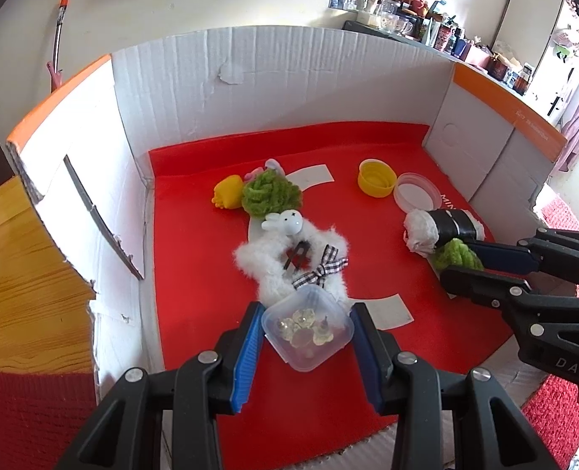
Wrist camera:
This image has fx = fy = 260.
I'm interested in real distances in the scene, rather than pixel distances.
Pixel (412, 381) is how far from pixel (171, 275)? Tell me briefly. About 13.0 cm apart.
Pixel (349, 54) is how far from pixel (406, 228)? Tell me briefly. About 13.5 cm apart.
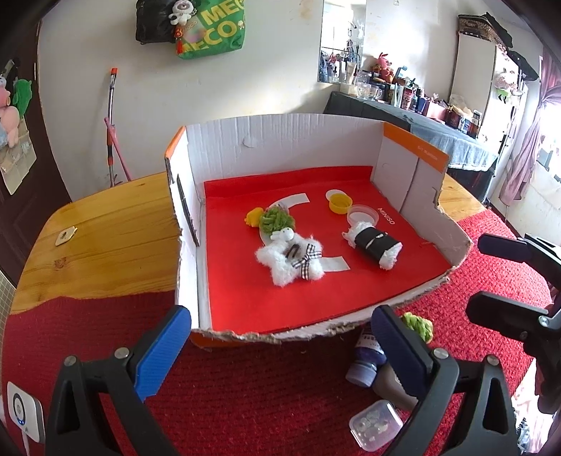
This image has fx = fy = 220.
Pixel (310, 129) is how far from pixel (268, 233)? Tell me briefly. About 15.2 cm apart.
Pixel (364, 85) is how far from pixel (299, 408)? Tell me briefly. About 141.0 cm apart.
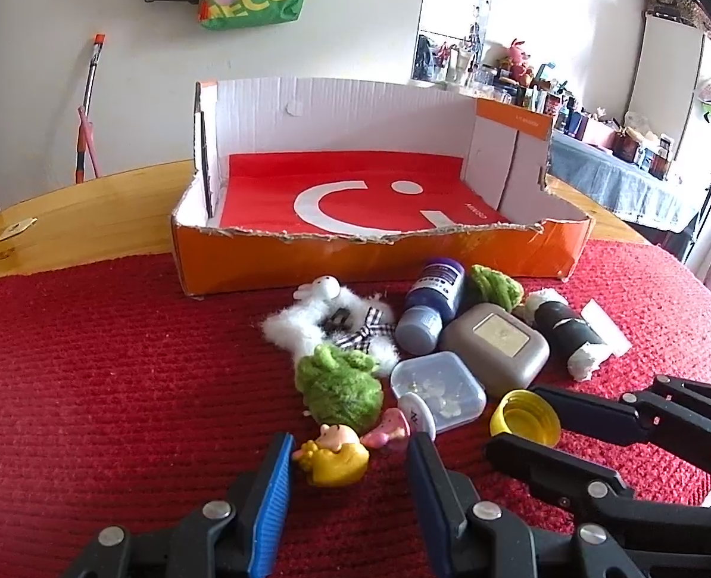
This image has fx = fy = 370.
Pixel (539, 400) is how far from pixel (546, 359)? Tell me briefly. About 3.3 cm apart.
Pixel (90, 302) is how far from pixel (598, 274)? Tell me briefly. About 39.6 cm apart.
